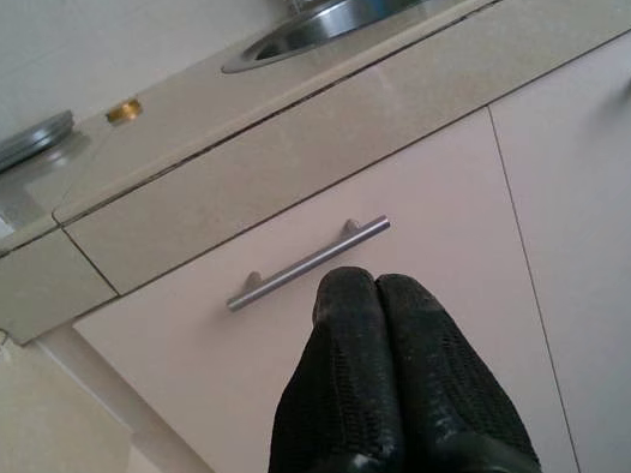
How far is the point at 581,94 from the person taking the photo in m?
0.40

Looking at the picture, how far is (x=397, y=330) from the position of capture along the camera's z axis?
73 millimetres

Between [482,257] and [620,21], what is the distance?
0.22 meters

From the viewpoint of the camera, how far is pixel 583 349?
0.54 m

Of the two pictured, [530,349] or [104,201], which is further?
[530,349]

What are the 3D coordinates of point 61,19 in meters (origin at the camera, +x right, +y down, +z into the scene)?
(-0.387, -0.331, 0.769)

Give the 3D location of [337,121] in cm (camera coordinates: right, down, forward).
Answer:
(1.6, -8.3, 35.4)

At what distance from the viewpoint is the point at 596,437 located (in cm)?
63.1

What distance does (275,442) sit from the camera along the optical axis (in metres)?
0.07

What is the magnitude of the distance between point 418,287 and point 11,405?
360 mm

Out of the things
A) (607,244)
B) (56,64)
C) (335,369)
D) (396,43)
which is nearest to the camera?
(335,369)

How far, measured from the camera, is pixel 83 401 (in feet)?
1.33

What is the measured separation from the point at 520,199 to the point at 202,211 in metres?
0.28

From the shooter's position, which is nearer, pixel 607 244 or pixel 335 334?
pixel 335 334

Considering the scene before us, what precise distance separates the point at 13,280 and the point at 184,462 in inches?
8.89

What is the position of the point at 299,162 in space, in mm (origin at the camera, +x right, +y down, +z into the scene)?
(-12, -54, 360)

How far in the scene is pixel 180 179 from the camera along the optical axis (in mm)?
345

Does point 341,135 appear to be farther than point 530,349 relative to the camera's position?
No

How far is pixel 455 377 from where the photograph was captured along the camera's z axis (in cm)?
6.3

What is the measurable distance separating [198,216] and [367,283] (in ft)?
0.95

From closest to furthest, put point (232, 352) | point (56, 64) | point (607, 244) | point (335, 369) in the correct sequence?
1. point (335, 369)
2. point (232, 352)
3. point (607, 244)
4. point (56, 64)

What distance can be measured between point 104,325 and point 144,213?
99mm

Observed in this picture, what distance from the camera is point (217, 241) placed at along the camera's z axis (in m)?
0.37
